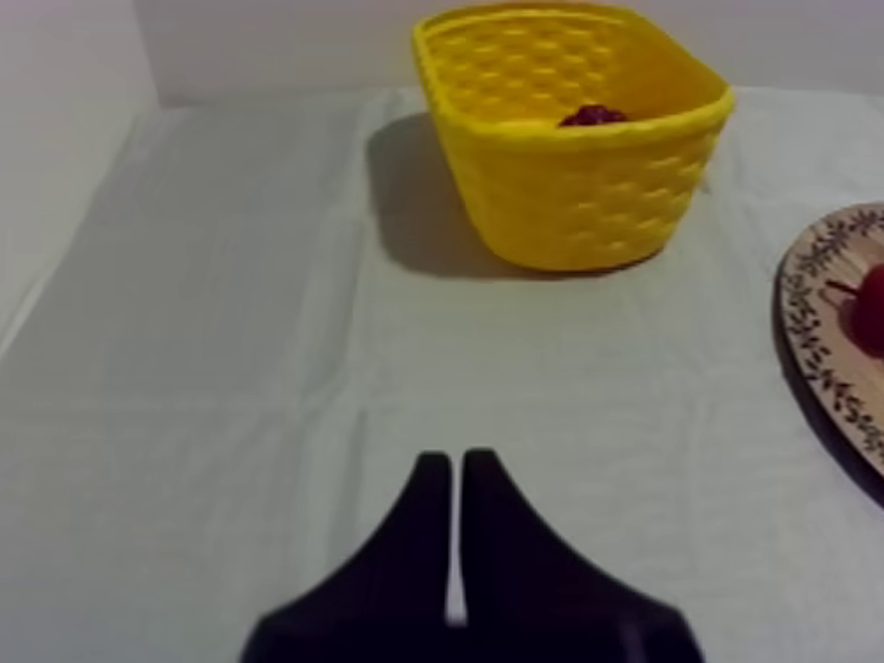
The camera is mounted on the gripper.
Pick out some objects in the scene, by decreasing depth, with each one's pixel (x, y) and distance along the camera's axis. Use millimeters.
- yellow basket: [498, 81]; 550 mm
- purple grape bunch: [590, 113]; 479 mm

